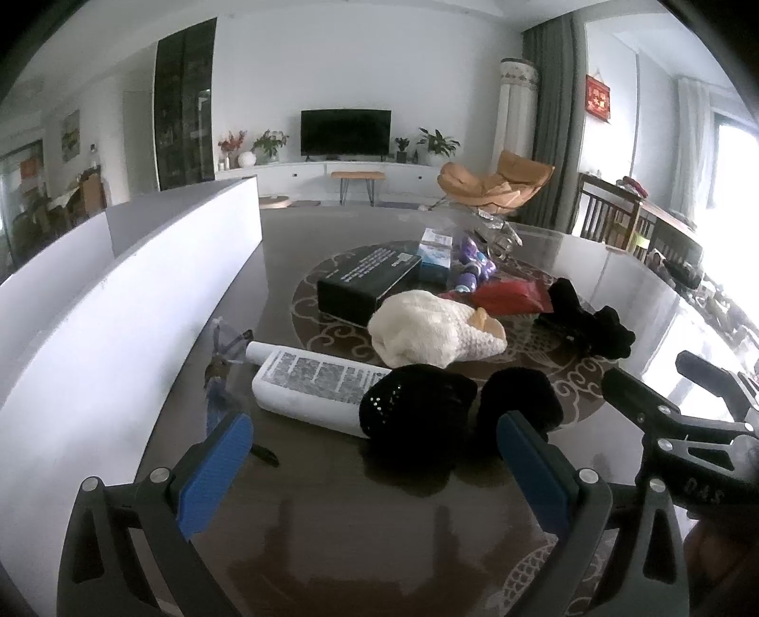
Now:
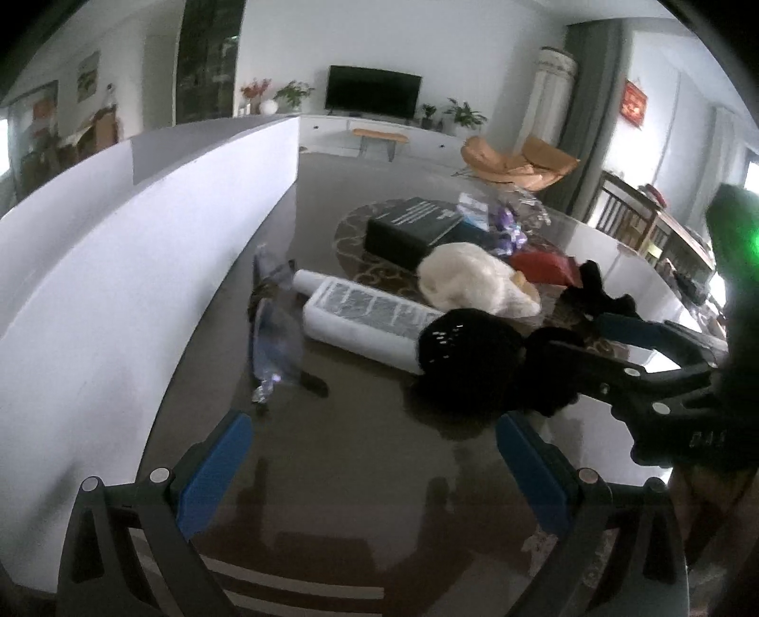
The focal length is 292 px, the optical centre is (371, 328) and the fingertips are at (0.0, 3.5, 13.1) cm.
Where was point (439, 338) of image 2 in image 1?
[375, 404]
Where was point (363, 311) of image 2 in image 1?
[309, 379]
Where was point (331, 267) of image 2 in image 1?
[286, 333]
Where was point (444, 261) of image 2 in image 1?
[389, 316]
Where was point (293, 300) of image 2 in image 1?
[250, 372]
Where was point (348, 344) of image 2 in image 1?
[296, 414]
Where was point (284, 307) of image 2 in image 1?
[240, 380]
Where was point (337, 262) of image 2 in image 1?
[293, 327]
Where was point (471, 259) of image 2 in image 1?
[417, 310]
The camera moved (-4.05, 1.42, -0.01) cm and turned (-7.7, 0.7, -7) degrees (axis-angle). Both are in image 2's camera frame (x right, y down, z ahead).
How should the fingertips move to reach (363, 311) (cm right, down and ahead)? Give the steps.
Same point in image 1: (309, 379)
Lens distortion: small
With the camera's turn undone = (309, 379) rotated by (7.7, -0.7, 7) degrees = (303, 331)
Shift in x = 303 − 363 = -60 px
Pixels from centre = 303 − 371 = -68 px
Depth = (focal length × move right − pixels from centre × move ahead) ÷ shift = (292 × (-4.05) − (-68) × (-0.01)) ÷ (-60) = (-1182.6 − 0.68) ÷ (-60) = -1183.28 ÷ (-60) = 19.7 cm
Right of the camera = (x − centre x) × depth ÷ focal length = (363 − 371) × 19.7 ÷ 292 = -0.5 cm
Down from the camera = (y − centre y) × depth ÷ focal length = (311 − 328) × 19.7 ÷ 292 = -1.1 cm
From the fingertips = (right, down, depth) − fingertips = (-0.5, -1.1, 19.7) − (0.0, 3.5, 13.1) = (-0.5, -4.6, 6.6) cm
If I closed now, would that point be between the fingertips? no
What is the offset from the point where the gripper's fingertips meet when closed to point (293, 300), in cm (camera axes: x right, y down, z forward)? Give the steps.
Same point in image 1: (250, 372)
Lens distortion: too large to triangulate
Depth by eye ≈ 20.1 cm
Right of the camera = (x − centre x) × depth ÷ focal length = (293 − 371) × 20.1 ÷ 292 = -5.4 cm
Down from the camera = (y − centre y) × depth ÷ focal length = (300 − 328) × 20.1 ÷ 292 = -1.9 cm
From the fingertips = (right, down, depth) − fingertips = (-5.4, -1.9, 20.1) − (0.0, 3.5, 13.1) = (-5.4, -5.4, 7.0) cm
If I closed now, would that point be between the fingertips? no
